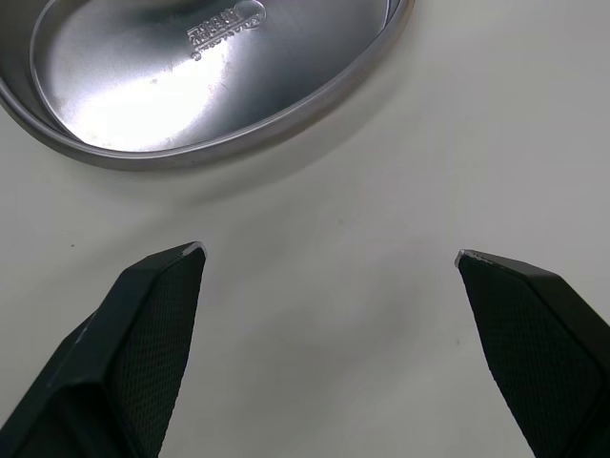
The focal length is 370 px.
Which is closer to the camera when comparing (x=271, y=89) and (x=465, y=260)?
(x=465, y=260)

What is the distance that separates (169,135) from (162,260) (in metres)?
0.086

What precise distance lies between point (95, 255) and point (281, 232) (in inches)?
2.71

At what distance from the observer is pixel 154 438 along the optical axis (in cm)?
6.7

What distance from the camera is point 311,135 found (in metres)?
0.153

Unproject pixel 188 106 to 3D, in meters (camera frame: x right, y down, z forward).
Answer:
(-0.048, -0.052, 0.153)

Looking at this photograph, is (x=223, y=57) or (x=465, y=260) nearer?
(x=465, y=260)

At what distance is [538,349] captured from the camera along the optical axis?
69 millimetres

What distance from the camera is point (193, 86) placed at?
155 millimetres

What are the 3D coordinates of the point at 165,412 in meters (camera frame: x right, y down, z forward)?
(-0.027, 0.035, 0.071)

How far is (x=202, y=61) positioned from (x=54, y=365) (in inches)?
5.40

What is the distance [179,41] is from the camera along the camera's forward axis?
158 mm

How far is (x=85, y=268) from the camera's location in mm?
135

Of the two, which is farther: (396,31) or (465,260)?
(396,31)

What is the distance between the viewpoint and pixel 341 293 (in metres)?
0.133

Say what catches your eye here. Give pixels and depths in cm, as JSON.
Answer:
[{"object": "embossed stamp", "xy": [225, 24], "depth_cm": 16.0}]

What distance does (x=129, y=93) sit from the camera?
153 millimetres

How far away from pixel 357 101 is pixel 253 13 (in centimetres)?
6.1
